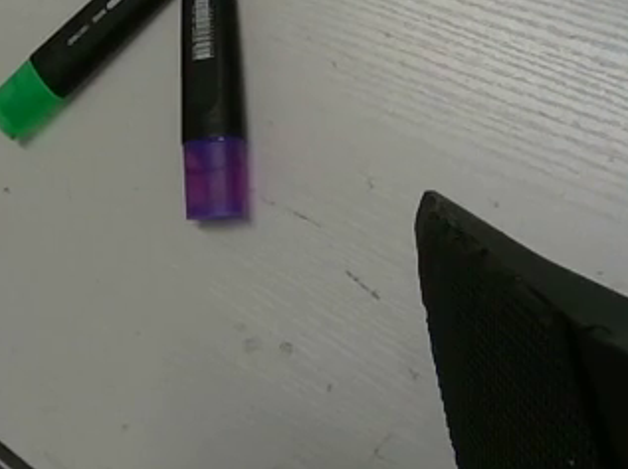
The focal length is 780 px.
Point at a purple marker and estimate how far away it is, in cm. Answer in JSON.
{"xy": [214, 119], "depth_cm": 32.0}
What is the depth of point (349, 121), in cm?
31.3
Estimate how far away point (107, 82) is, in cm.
36.2
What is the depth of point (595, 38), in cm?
28.1
